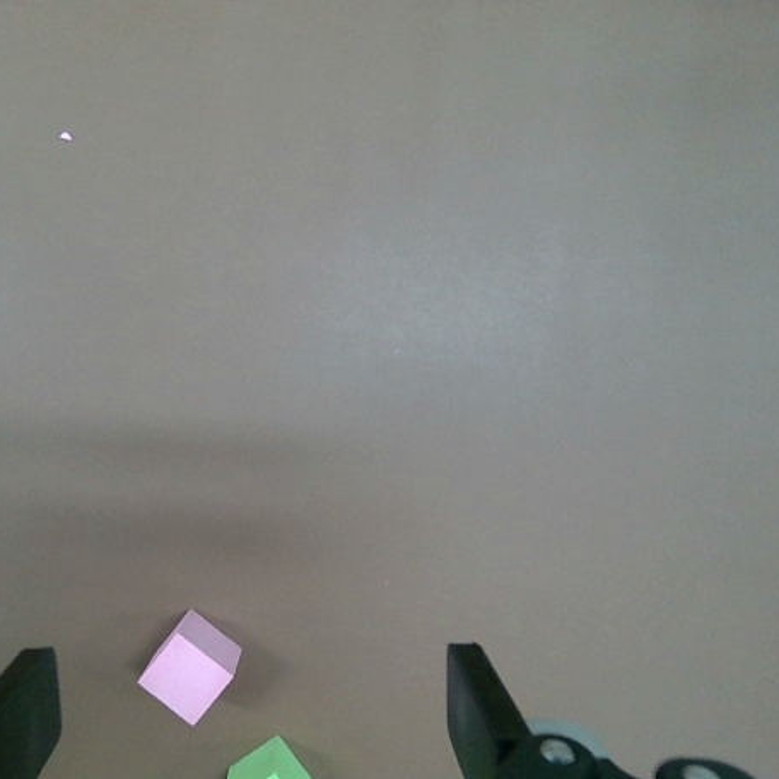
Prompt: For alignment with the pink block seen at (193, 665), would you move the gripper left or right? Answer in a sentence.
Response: The pink block seen at (193, 665) lies to the gripper's left.

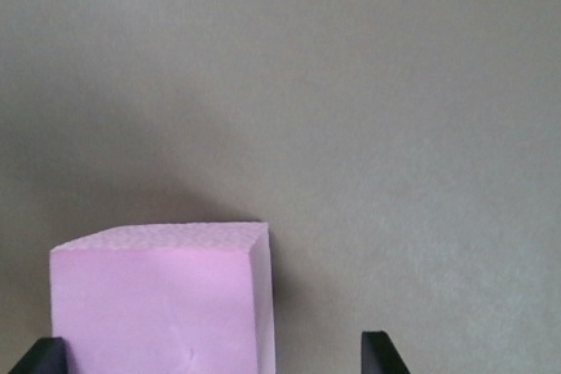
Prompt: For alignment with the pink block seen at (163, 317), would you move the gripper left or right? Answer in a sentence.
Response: The pink block seen at (163, 317) lies to the gripper's left.

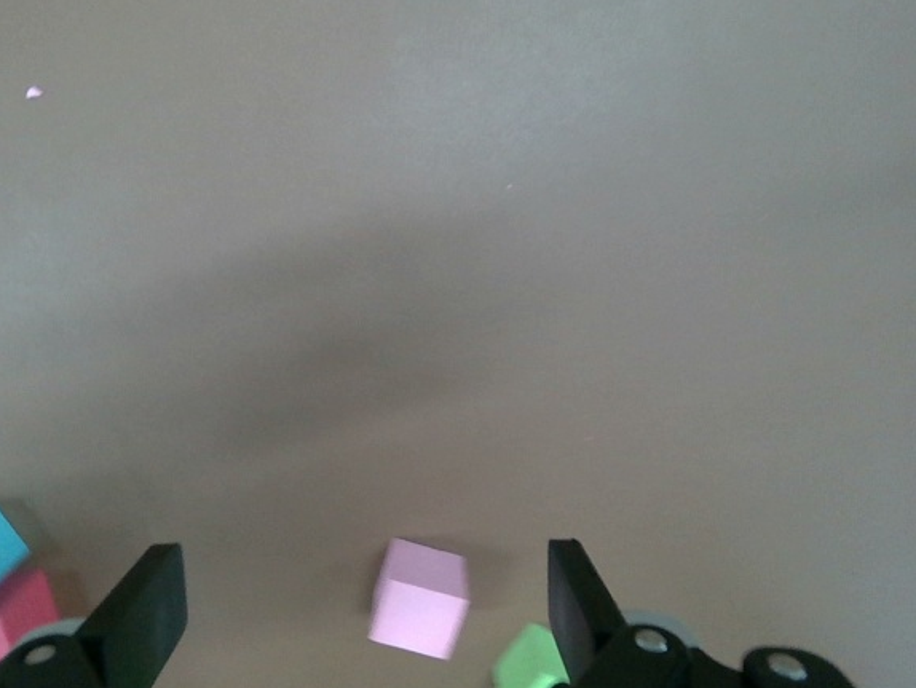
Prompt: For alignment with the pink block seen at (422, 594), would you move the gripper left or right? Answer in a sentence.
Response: The pink block seen at (422, 594) lies to the gripper's right.

